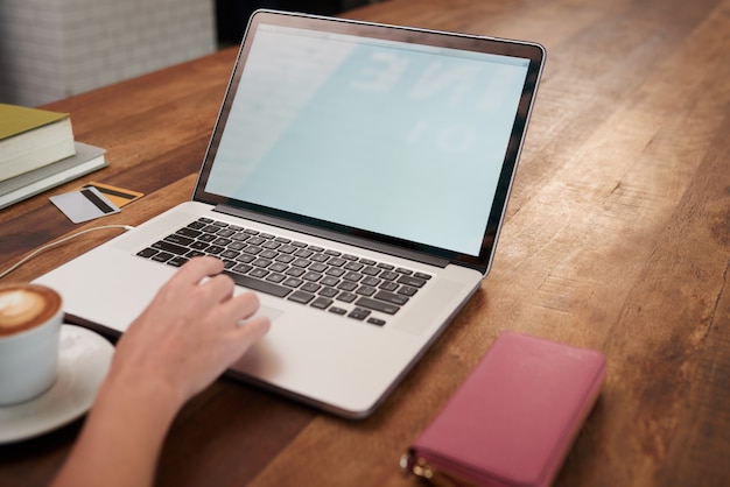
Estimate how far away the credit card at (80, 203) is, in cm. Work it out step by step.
Edges: (49, 198), (119, 210)
Physical size ≈ 9.5 cm
Size in pixels = √((119 − 49)² + (210 − 198)²) = 71 px
Focal length ≈ 770 px
Depth = focal length × physical size / size in pixels = 770 × 9.5 / 71 = 103.0 cm
